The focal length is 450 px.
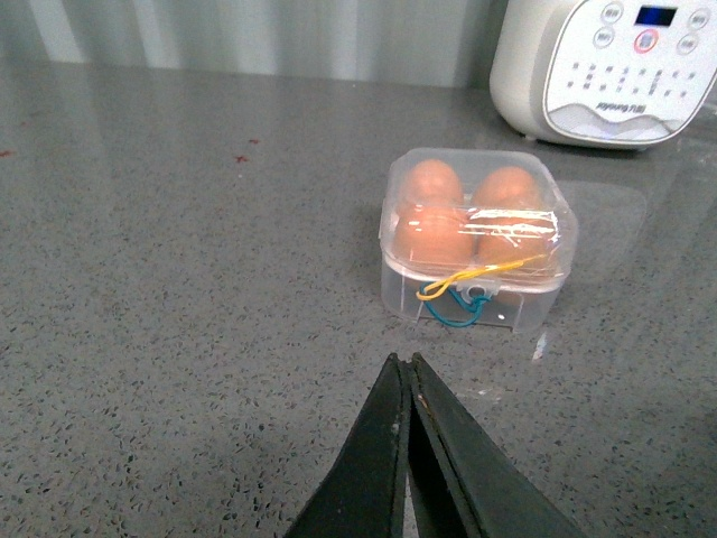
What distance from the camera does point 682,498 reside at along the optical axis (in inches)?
6.76

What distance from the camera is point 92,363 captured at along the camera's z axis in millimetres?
210

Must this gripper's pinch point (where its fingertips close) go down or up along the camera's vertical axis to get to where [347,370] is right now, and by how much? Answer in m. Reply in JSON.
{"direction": "down", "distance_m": 0.024}

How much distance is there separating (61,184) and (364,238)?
254 mm

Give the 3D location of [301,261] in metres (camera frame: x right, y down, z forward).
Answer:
(-0.036, -0.009, 0.286)

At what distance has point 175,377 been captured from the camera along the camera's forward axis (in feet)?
0.675

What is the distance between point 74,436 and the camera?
0.179 m

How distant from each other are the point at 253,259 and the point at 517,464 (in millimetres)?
190

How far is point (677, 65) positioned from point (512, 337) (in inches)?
13.80

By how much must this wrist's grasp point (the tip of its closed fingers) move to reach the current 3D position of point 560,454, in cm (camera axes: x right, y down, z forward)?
(7.5, 5.3, 8.2)

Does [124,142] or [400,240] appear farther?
[124,142]

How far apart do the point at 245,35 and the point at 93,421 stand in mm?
650

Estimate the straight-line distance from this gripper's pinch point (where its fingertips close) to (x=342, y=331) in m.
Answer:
0.137

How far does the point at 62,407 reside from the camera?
0.190m

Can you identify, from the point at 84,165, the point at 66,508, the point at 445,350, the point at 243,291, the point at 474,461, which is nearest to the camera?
the point at 474,461

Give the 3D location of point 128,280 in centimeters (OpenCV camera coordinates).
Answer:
(-13.6, 0.3, 26.3)

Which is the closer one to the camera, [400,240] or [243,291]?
[400,240]

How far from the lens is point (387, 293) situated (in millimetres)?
248

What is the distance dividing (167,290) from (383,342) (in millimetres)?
128

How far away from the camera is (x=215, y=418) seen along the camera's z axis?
189 mm

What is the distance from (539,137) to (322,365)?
0.400 m

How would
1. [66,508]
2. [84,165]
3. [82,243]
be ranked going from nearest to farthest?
1. [66,508]
2. [82,243]
3. [84,165]

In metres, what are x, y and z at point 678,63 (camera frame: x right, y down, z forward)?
(0.294, -0.195, 0.406)

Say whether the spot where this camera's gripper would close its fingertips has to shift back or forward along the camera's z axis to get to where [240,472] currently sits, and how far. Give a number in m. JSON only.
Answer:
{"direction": "forward", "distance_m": 0.069}

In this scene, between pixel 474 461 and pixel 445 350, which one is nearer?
pixel 474 461

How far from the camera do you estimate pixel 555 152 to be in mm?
479

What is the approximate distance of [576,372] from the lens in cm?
22.2
